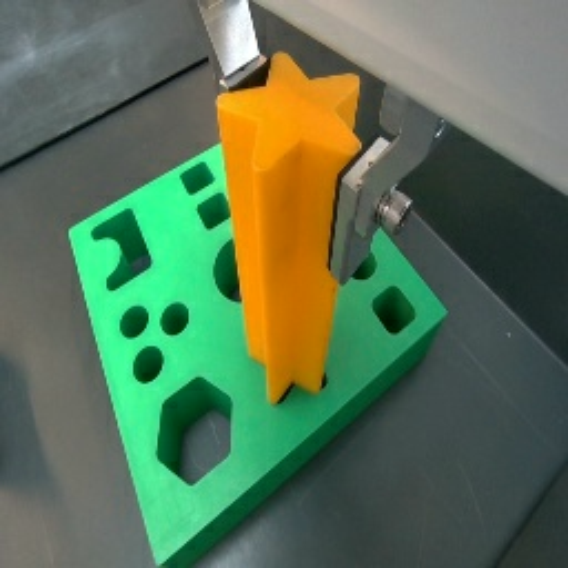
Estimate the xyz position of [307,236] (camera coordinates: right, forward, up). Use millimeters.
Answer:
(12, 141, 14)

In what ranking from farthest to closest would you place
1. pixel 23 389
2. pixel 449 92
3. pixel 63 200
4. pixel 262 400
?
1. pixel 63 200
2. pixel 23 389
3. pixel 262 400
4. pixel 449 92

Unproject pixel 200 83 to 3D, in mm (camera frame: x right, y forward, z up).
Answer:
(-108, 487, 213)

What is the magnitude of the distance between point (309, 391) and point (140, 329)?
0.147 meters

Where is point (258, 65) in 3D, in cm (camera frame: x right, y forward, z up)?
(-0.7, 13.3, 6.3)

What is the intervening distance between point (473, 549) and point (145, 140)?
0.454 m

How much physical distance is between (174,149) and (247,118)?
33.8cm

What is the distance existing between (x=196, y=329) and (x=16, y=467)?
0.167m

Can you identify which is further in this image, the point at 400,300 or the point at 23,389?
the point at 23,389

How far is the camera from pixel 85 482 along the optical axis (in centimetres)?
26.3

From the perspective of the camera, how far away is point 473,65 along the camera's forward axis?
0.065m

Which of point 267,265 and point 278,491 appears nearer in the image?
point 267,265

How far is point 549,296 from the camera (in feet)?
0.922

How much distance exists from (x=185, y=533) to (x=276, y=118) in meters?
0.181

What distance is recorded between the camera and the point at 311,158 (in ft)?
0.390

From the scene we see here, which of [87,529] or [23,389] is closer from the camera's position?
[87,529]

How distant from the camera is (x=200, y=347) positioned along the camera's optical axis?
253 mm

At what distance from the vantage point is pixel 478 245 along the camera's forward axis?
1.040ft

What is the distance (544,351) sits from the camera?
293 millimetres

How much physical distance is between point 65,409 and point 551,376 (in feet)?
1.331

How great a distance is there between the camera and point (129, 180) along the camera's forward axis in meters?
0.406

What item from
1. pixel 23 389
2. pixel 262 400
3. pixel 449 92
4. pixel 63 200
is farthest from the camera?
pixel 63 200

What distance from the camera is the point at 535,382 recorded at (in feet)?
0.926
